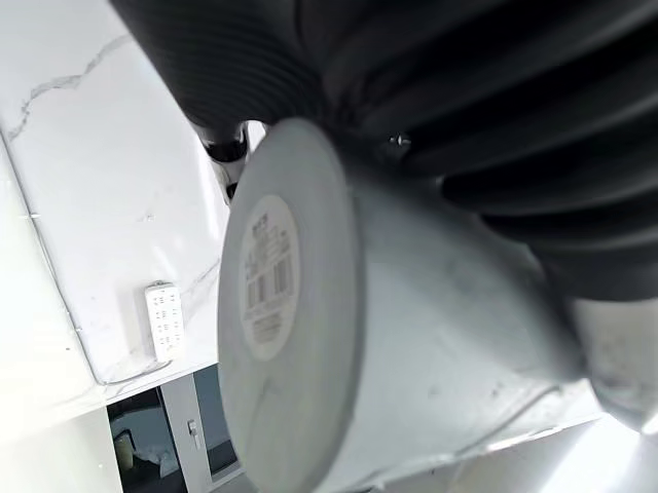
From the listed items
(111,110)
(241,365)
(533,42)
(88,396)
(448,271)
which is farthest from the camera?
(88,396)

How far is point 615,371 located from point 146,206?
0.689m

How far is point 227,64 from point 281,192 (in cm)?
3.6

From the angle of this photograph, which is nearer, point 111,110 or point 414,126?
point 414,126

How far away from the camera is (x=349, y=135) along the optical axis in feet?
0.222

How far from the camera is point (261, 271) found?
3.29 inches

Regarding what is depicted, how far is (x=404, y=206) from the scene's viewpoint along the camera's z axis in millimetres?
64

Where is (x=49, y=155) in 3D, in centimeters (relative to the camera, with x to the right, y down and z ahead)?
(-44.6, -14.8, 48.4)

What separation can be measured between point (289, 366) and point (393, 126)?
0.056 metres

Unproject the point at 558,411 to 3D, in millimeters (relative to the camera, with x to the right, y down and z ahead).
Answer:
(50, 36, 70)

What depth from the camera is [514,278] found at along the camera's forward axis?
0.068m

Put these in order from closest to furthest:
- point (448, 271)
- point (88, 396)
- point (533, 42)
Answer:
point (533, 42) < point (448, 271) < point (88, 396)

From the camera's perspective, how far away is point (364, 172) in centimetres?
6.4

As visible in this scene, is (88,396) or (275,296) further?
(88,396)

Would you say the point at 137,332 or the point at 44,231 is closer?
the point at 44,231

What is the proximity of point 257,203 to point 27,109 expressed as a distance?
589 millimetres

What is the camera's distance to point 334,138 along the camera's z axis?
68mm

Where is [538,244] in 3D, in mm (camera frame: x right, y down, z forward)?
(39, -1, 61)

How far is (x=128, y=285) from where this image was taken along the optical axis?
647mm

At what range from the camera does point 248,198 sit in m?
0.091

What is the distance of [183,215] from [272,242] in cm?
64.5

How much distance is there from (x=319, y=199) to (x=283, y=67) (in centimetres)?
3.5

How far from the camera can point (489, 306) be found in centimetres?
6.5
